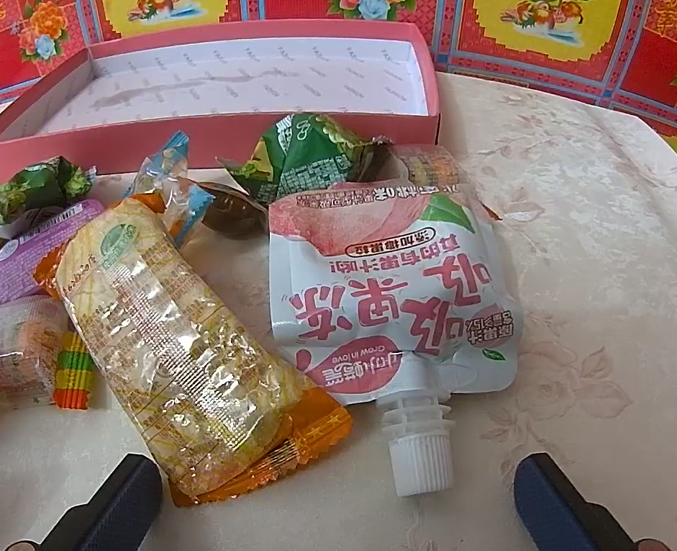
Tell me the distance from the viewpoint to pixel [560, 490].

0.081 meters

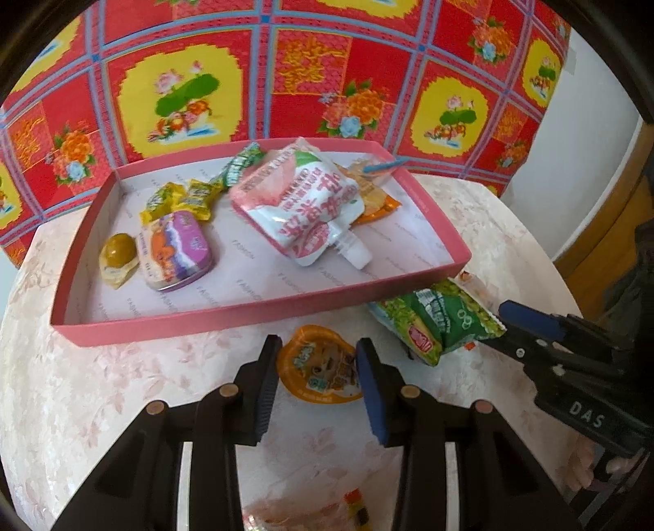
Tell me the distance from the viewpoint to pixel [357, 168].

0.212 meters

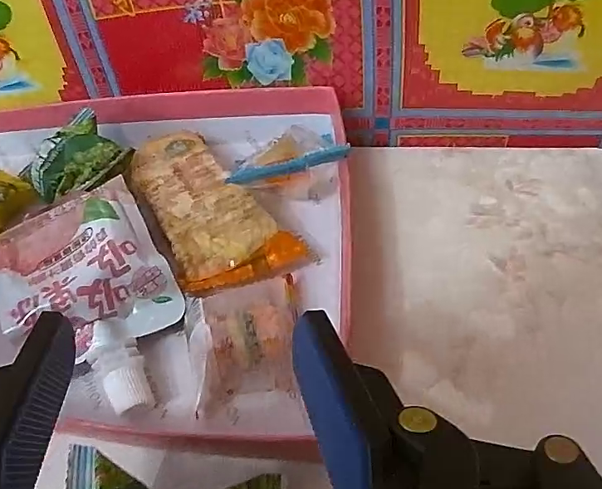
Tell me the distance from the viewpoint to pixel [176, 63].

0.237 meters

